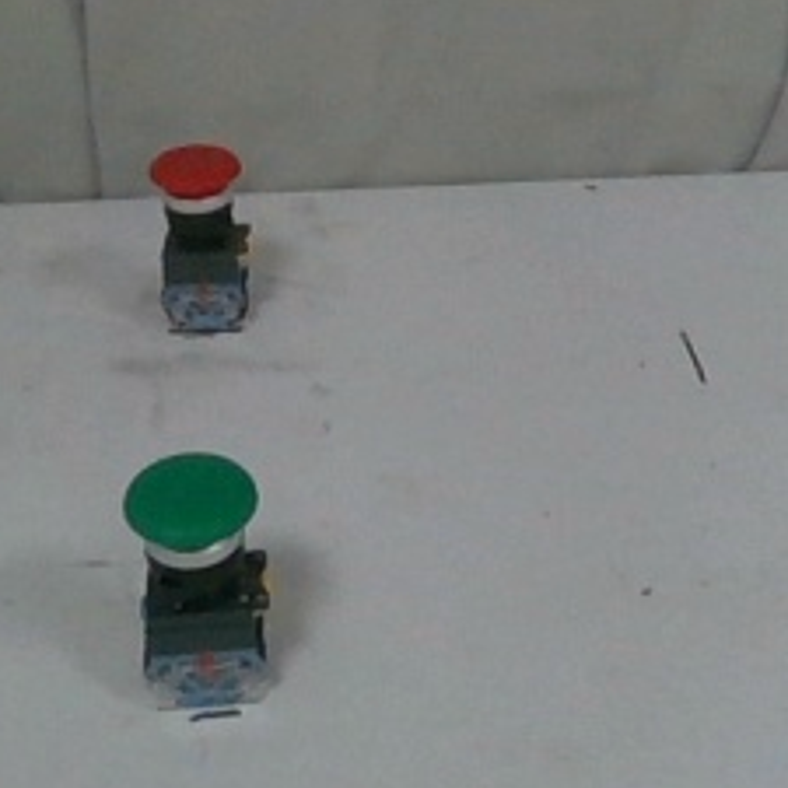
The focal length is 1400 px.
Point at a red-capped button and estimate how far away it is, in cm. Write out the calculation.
Location: (190, 173)
Edges: (152, 173), (239, 173)
Span in the image = 239 - 152 = 87 px
True span ≈ 3.6 cm
Depth = focal length * true span / span in the image = 1400 * 3.6 / 87 = 57.9 cm
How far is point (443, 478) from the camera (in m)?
0.520
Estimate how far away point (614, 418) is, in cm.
54.7
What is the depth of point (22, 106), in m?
0.673
